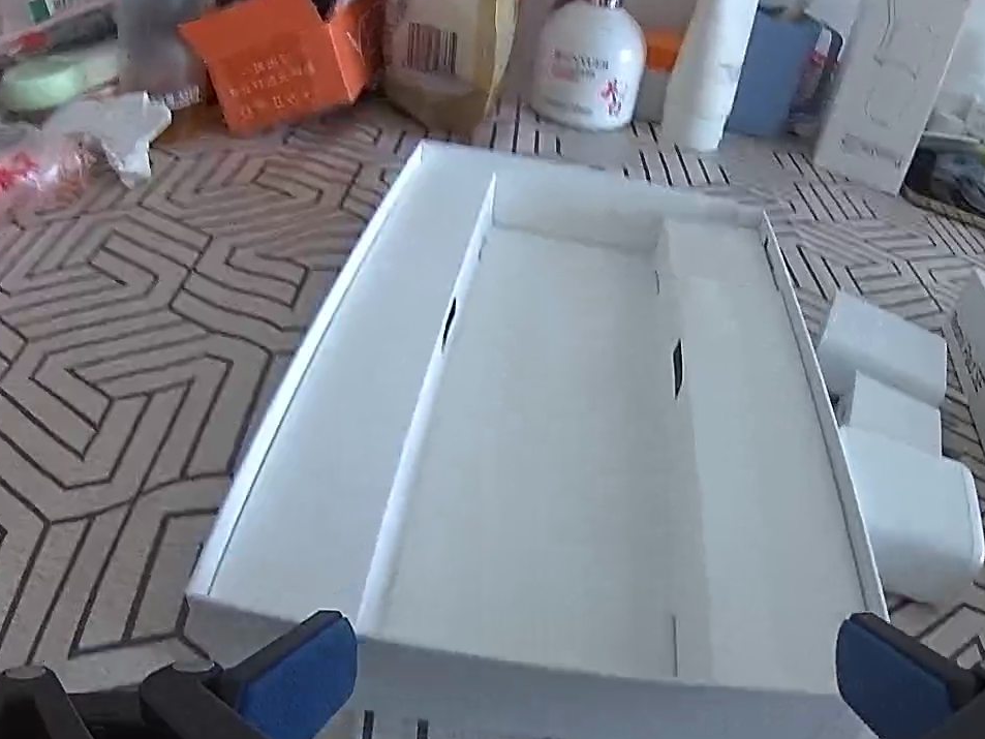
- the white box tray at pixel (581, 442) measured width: 18 centimetres
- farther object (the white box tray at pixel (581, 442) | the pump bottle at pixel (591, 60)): The pump bottle
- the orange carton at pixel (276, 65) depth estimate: 38 centimetres
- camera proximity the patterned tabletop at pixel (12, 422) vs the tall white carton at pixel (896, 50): The patterned tabletop
